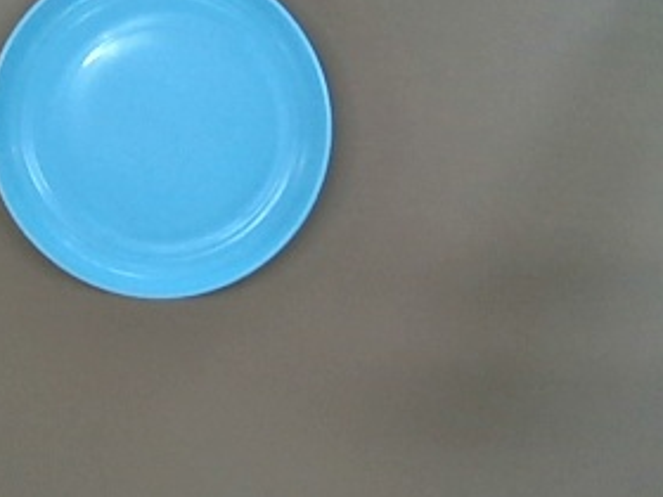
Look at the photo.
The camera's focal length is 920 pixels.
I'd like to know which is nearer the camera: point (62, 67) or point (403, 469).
Point (62, 67)
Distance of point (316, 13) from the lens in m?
~0.538 meters
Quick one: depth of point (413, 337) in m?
~0.583 meters
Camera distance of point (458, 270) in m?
~0.578 meters
